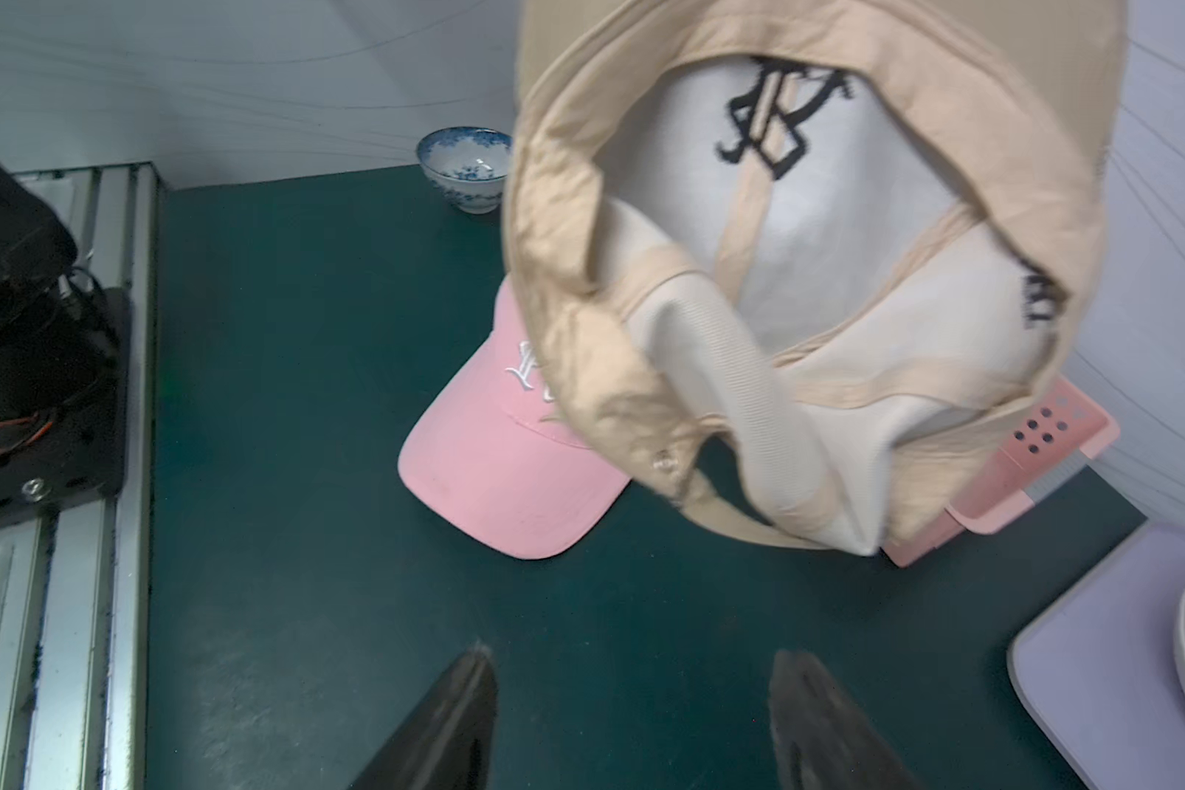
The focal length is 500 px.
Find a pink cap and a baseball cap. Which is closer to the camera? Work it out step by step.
Pink cap: pixel (504, 443), depth ≈ 37.0 cm
Baseball cap: pixel (803, 237), depth ≈ 20.8 cm
Depths: 20.8 < 37.0
Closer to the camera: baseball cap
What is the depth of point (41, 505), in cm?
30.8
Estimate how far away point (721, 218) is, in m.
0.212
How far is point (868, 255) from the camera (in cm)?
21.2
